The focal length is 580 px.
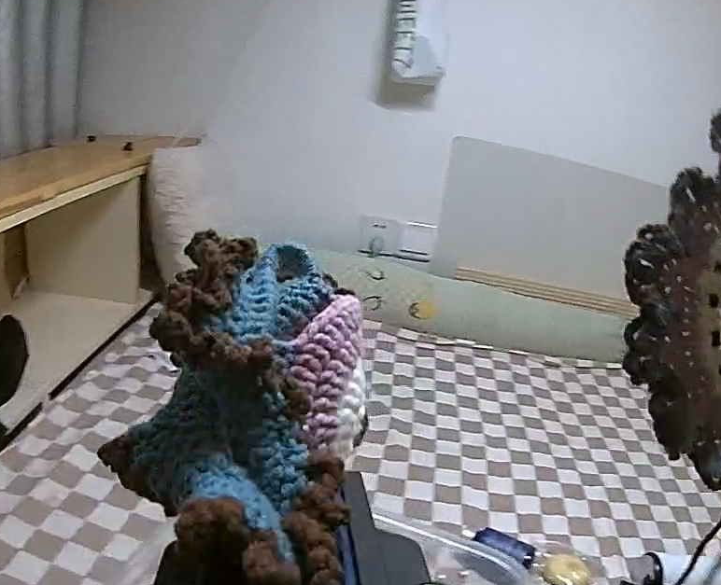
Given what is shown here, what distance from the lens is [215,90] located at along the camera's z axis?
48.93 inches

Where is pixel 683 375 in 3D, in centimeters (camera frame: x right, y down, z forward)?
(11.2, 2.5, 17.3)

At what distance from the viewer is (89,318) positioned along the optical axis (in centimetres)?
96.2

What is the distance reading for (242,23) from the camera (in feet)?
3.898

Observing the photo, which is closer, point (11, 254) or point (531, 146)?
point (11, 254)

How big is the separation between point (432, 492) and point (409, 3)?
0.924 meters

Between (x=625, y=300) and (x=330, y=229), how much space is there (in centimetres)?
75.5

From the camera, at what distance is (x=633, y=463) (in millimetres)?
874

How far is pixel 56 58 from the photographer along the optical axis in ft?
3.550

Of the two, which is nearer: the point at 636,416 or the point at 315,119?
the point at 636,416

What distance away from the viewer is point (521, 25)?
1.150 metres

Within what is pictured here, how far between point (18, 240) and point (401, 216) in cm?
83.3

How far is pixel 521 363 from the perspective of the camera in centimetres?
116.4

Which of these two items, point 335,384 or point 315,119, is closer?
point 335,384

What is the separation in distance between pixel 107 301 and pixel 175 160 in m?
0.307

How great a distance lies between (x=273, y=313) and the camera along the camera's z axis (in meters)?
0.120

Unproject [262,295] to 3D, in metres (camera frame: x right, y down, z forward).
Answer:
(-0.020, 0.001, 0.119)

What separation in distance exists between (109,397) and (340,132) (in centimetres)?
77.9

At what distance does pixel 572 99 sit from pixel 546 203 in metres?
0.253

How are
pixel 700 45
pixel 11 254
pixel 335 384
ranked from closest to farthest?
pixel 335 384 < pixel 11 254 < pixel 700 45

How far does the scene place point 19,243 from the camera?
0.994m

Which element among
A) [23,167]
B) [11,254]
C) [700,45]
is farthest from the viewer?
[700,45]

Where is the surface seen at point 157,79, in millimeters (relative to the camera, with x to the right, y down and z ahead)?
(-465, -515, 1237)
